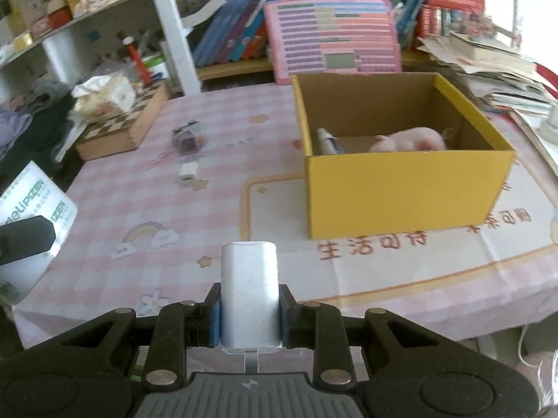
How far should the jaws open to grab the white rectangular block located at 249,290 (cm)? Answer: Close to 2.3 cm.
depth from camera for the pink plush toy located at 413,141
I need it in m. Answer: That's 0.323 m.
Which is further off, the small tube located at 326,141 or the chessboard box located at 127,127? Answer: Probably the chessboard box.
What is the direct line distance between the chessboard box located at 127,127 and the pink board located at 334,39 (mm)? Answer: Just about 512 mm.
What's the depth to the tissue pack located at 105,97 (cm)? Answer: Maybe 54.5 cm.
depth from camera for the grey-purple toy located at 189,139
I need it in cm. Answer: Its depth is about 48.8 cm.
